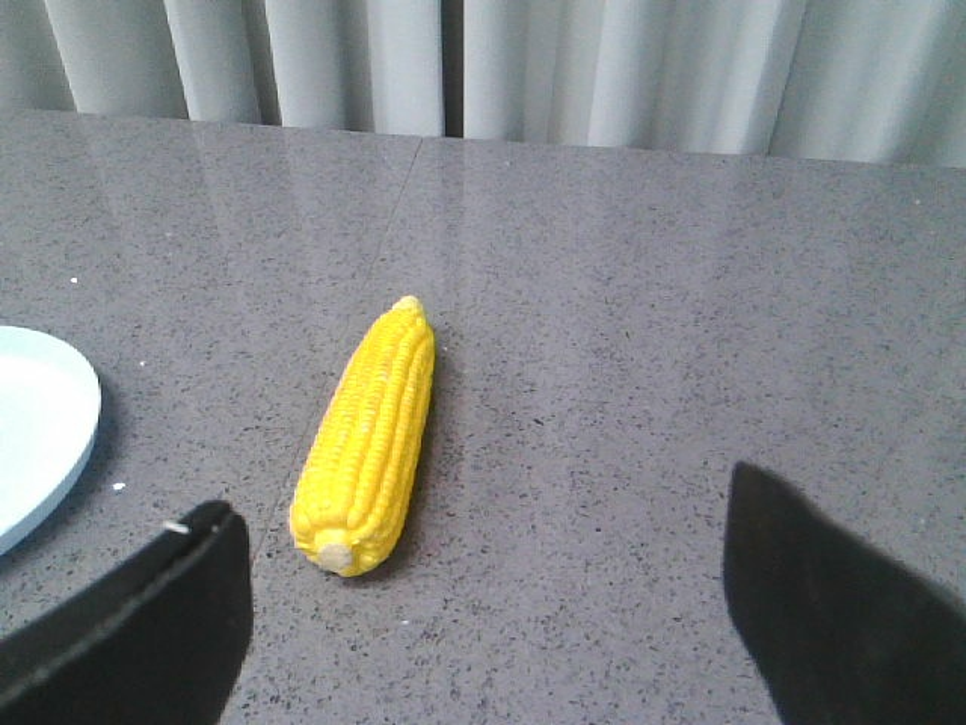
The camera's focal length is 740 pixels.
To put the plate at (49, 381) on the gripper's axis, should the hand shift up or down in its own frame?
It's down in the gripper's frame.
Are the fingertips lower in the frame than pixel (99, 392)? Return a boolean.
True.
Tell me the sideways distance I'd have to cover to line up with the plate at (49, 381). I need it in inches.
It comes to 9.4 inches left.
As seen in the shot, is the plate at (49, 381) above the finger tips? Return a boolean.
True.
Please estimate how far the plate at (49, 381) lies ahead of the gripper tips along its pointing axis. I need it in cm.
27.7 centimetres in the pointing direction.
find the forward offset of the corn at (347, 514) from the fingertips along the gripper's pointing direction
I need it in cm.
16.2 centimetres from the fingertips.
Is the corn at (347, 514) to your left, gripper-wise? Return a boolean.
True
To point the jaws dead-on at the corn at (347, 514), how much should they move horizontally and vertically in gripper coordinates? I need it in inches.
Shift 2.3 inches left and 3.9 inches down.
